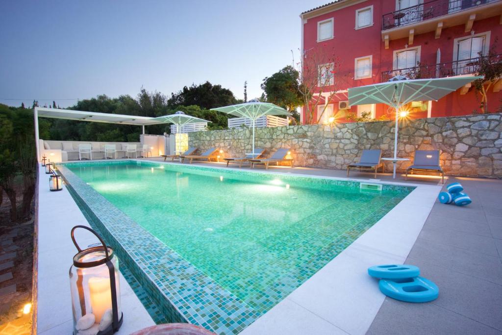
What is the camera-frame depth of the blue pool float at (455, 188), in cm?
378.9
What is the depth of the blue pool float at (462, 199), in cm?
355.3
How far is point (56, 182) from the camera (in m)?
4.750
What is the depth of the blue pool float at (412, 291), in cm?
152.7
